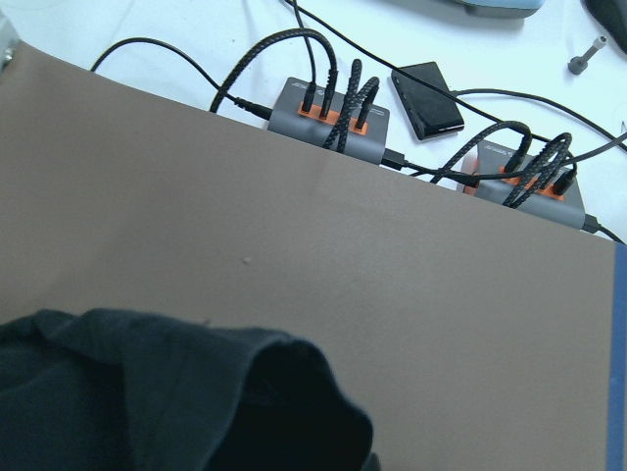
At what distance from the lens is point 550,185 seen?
375 millimetres

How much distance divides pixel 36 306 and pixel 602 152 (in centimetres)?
48.5

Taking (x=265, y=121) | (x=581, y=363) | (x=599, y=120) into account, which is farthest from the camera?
(x=599, y=120)

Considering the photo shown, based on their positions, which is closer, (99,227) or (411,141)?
(99,227)

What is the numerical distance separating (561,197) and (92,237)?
34.8 centimetres

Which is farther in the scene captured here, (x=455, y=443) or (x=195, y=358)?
(x=455, y=443)

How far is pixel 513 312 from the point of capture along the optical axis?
25.5cm

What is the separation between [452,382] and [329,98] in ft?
0.73

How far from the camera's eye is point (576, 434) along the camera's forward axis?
0.779 feet

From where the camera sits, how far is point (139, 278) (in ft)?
0.74

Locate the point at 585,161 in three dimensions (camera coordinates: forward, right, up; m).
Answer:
(0.436, 0.261, 0.070)

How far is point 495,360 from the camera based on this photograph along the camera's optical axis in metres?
0.24

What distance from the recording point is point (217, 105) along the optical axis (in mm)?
287

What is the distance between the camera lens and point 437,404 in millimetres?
230

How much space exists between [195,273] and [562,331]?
0.21 metres

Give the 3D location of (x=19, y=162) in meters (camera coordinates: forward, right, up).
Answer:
(0.234, -0.153, 0.037)

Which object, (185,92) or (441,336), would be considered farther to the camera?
(185,92)

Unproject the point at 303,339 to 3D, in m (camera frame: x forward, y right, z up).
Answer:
(0.212, -0.005, -0.049)

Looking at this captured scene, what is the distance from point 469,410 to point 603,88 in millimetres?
407

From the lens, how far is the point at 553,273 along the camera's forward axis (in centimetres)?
26.7

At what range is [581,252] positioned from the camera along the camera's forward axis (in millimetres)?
275

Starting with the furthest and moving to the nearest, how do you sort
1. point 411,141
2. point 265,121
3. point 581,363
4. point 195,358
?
point 411,141 → point 265,121 → point 581,363 → point 195,358

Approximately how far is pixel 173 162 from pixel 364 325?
136mm
